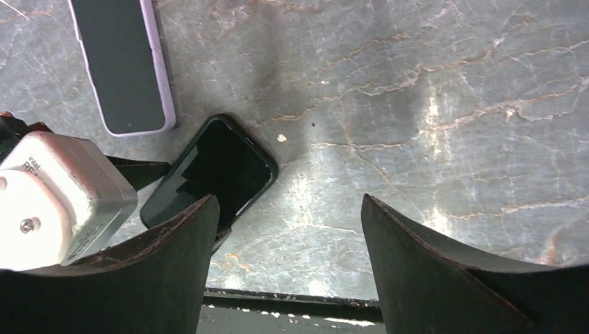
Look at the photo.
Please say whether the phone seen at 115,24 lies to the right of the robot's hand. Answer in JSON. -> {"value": false}
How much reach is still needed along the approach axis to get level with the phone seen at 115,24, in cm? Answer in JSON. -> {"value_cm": 16.7}
